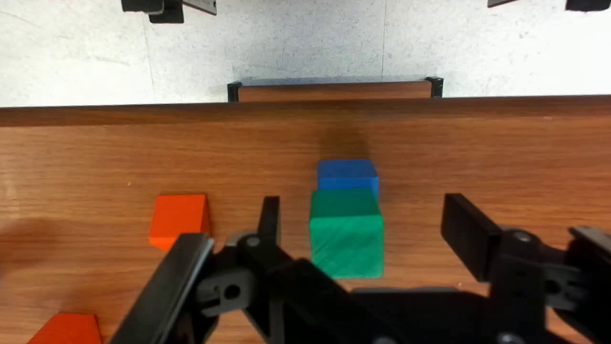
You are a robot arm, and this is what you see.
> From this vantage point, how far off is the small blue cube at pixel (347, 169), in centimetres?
About 18.2 centimetres.
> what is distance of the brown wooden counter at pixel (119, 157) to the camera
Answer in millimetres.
About 206 millimetres.
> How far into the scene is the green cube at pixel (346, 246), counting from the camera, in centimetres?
About 15.1 centimetres.
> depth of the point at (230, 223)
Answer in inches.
About 8.5 inches.
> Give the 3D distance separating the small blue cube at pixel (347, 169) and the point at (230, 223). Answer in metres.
About 0.083 metres.
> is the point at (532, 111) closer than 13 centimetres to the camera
No.
